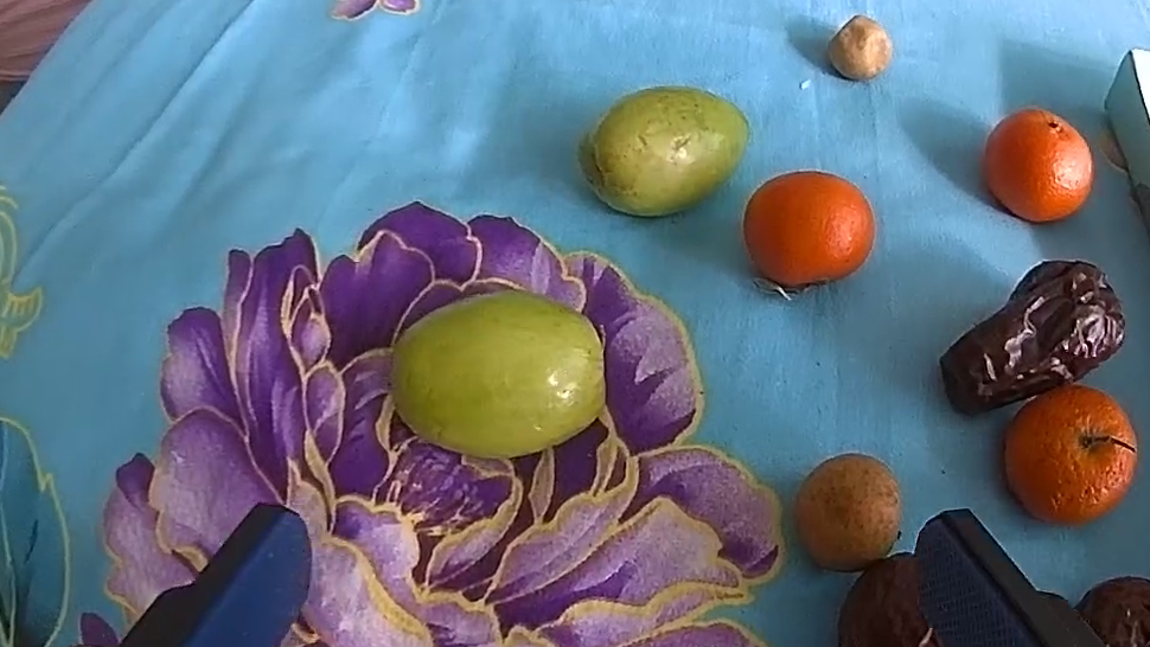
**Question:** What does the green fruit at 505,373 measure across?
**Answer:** 1.9 inches

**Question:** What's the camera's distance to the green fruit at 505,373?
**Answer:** 6.2 inches

